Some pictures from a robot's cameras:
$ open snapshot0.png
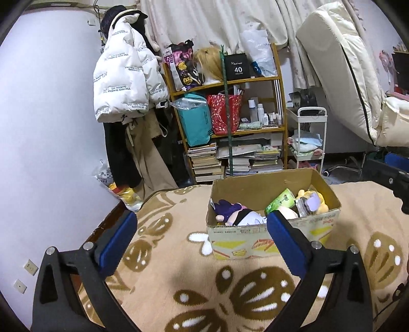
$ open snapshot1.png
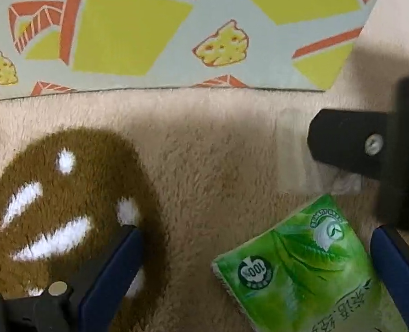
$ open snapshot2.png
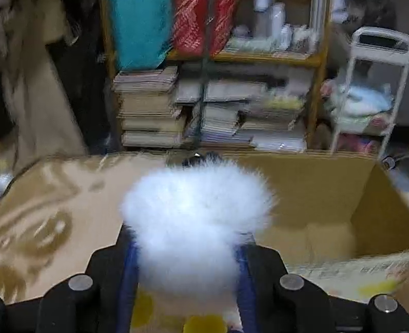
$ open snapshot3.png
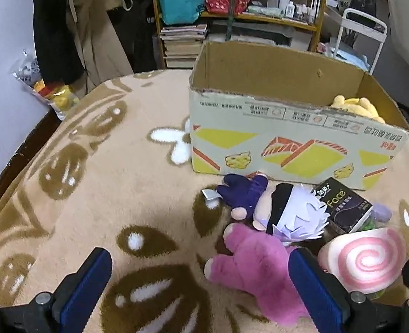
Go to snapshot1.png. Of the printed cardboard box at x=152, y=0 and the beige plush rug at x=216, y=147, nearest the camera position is the printed cardboard box.
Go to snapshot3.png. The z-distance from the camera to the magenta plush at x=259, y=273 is 6.5 inches.
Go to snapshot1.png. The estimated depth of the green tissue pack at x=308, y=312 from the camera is 3.4 inches.
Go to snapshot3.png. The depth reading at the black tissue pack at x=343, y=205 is 7.9 inches.
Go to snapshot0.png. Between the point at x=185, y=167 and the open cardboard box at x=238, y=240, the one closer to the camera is the open cardboard box at x=238, y=240.
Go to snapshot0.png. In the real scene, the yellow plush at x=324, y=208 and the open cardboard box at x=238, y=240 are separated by 7.1 inches, point to point.
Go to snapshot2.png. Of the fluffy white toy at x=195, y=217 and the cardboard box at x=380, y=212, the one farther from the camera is the cardboard box.
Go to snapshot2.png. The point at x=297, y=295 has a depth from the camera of 2.9 inches.
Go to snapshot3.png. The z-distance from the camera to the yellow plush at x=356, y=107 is 9.6 inches.
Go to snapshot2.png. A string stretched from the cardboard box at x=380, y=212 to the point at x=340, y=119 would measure 24.0 inches.
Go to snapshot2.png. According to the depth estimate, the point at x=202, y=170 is 4.3 inches from the camera.
